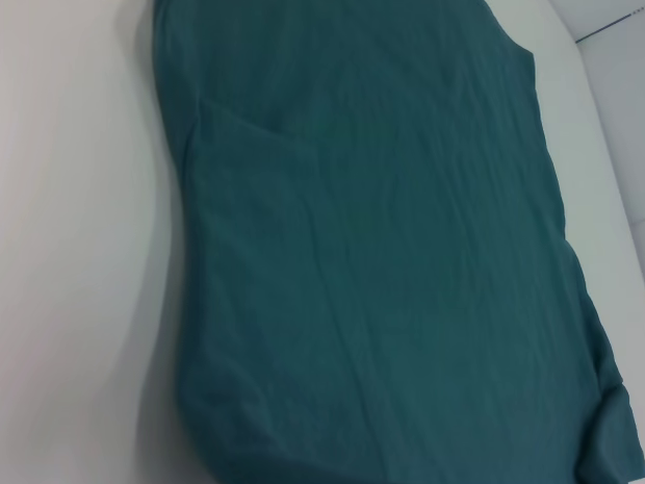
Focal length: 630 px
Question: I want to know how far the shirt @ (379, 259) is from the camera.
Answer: Looks like 34.0 cm.

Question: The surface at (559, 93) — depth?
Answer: Around 90.1 cm.

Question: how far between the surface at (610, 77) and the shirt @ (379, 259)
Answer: 95.3 cm

